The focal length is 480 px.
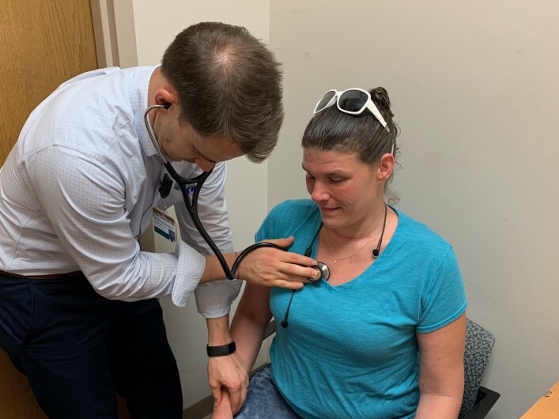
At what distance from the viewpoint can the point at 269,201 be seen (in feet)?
6.71

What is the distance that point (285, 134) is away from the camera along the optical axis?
6.14 ft

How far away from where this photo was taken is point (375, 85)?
154cm

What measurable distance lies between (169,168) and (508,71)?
883mm

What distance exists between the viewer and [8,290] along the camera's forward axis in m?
1.21

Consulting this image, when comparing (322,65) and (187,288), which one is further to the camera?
(322,65)

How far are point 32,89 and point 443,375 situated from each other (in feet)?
4.50

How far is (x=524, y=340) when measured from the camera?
4.47 feet

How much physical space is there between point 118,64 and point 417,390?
1.26 meters

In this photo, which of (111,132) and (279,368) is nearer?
(111,132)

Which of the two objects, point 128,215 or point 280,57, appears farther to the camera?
point 280,57

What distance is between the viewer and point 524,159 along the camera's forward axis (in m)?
1.26

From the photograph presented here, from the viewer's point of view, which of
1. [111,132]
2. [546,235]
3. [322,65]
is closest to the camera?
[111,132]

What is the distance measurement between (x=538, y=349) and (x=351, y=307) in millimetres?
610

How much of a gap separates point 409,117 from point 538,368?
31.9 inches

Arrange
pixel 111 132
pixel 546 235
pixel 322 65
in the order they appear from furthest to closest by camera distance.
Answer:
pixel 322 65 > pixel 546 235 > pixel 111 132

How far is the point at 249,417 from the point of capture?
128 cm

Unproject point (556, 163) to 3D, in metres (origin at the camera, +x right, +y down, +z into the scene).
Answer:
(0.69, -0.11, 1.21)

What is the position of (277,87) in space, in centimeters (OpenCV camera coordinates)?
(0, -24, 97)

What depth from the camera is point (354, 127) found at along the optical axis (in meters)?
1.09

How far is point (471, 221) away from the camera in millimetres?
1396

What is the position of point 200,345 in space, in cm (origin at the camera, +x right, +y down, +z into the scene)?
(-34, 58, 206)

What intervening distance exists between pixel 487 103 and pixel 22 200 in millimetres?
1189
